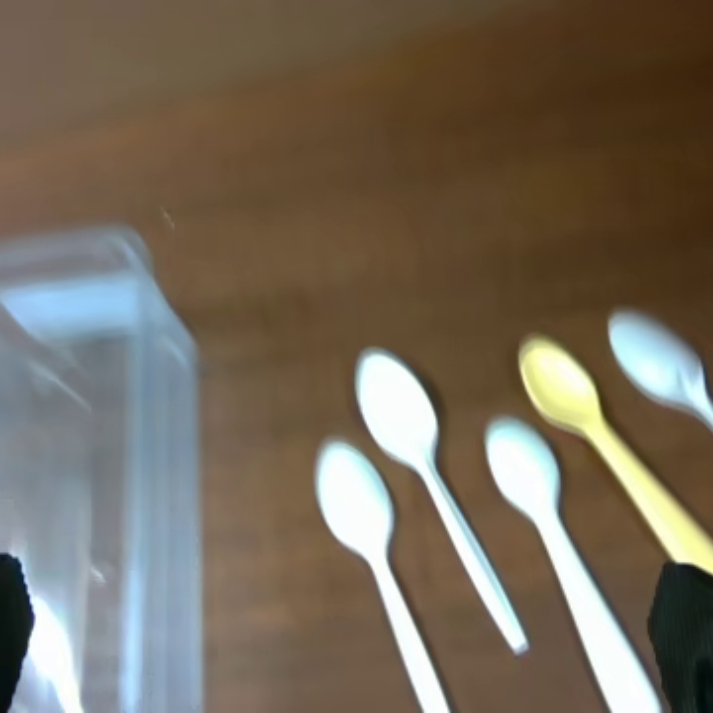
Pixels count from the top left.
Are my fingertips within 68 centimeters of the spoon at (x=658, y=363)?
yep
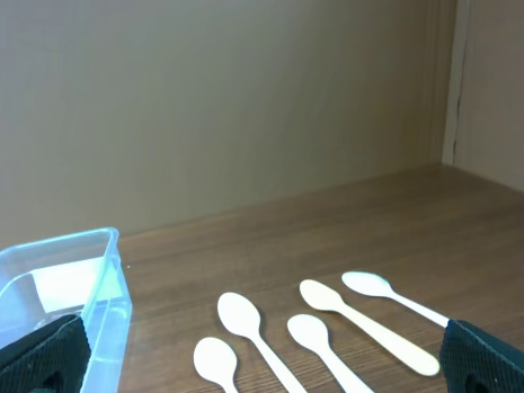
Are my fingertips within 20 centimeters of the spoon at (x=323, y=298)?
nope
